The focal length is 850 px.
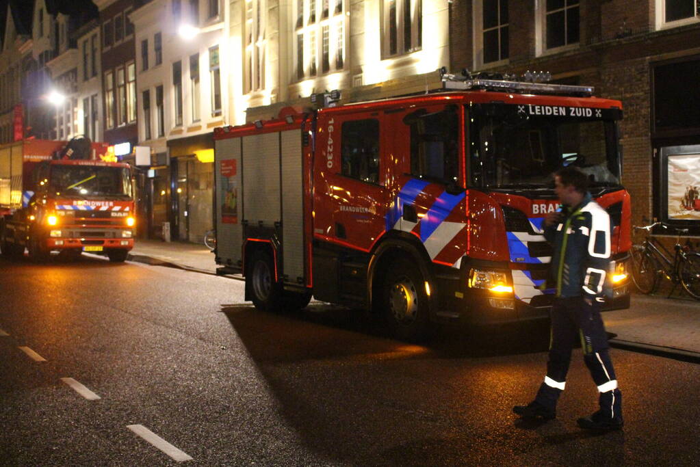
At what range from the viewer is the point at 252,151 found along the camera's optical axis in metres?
12.9

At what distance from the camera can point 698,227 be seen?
45.8ft

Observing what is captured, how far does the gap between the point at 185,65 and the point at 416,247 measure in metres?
24.3

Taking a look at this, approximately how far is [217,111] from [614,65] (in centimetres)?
1775

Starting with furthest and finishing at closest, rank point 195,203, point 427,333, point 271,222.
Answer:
point 195,203 → point 271,222 → point 427,333

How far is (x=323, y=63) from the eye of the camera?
2434cm

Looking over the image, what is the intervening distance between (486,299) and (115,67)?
3376cm

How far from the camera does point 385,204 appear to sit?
995 centimetres

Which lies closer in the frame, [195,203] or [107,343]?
[107,343]

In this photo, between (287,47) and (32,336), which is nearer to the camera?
(32,336)

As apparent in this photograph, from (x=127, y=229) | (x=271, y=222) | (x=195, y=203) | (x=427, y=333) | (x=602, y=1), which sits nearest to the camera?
(x=427, y=333)

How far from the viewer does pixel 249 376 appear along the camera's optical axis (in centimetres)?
809

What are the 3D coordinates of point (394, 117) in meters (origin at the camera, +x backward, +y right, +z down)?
(-9.80, 0.51, -1.34)

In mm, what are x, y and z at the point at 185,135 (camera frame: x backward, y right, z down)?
(-31906, -6177, -3706)

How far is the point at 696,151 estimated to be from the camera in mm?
13953

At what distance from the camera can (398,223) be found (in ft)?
32.0

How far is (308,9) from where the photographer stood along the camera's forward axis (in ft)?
82.4

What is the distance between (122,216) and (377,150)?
13.9m

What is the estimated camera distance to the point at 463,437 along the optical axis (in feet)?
19.7

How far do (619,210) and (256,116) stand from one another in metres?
18.4

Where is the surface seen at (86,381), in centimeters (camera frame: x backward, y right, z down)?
(-788, -245, 138)

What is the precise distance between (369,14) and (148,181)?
1668cm
